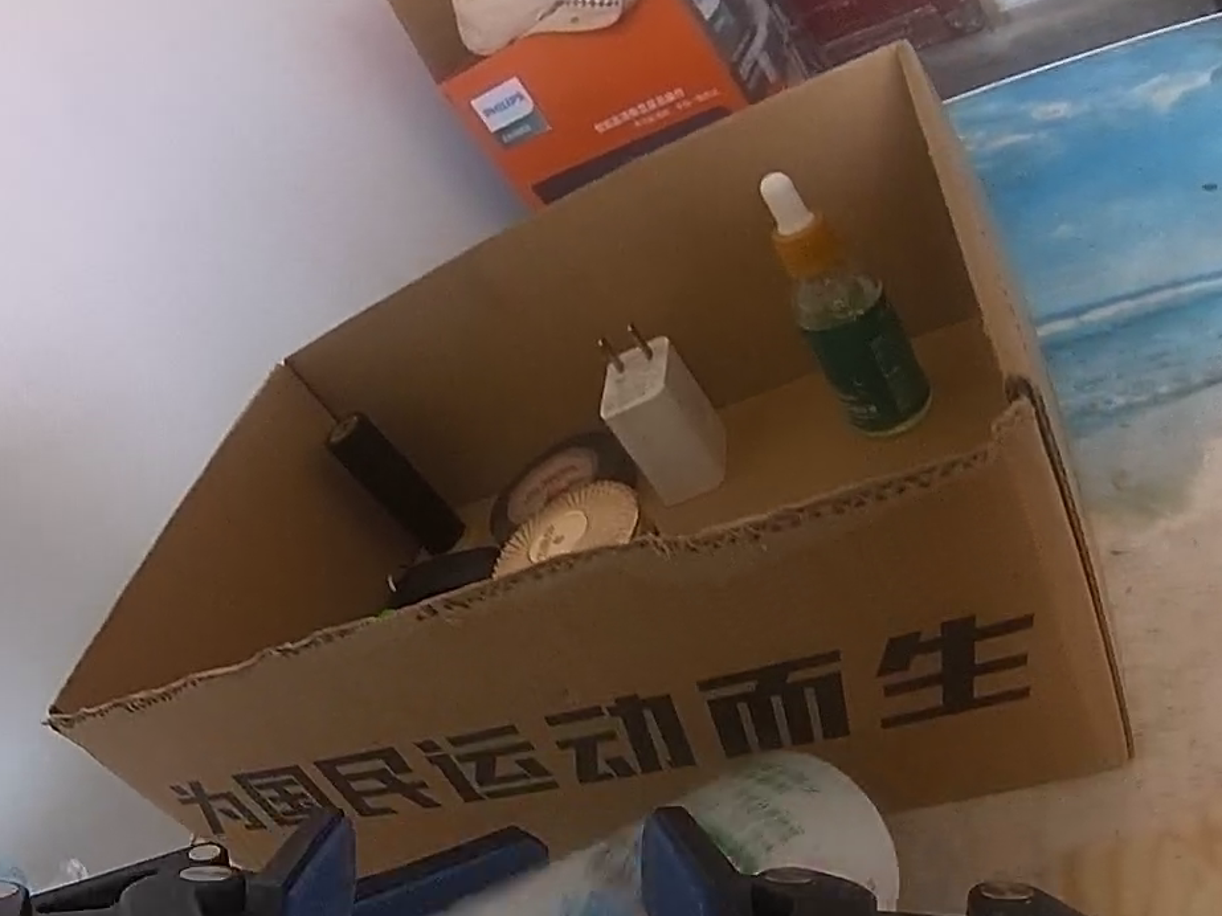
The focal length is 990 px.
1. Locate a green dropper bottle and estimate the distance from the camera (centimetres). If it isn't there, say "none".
column 858, row 327, 29 cm
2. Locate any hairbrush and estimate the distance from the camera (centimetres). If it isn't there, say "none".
none
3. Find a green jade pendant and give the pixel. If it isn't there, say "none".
none
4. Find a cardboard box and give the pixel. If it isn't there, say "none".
column 640, row 671
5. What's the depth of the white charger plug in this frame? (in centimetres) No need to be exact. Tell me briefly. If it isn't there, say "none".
Depth: 35 cm.
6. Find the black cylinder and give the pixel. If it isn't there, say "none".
column 388, row 478
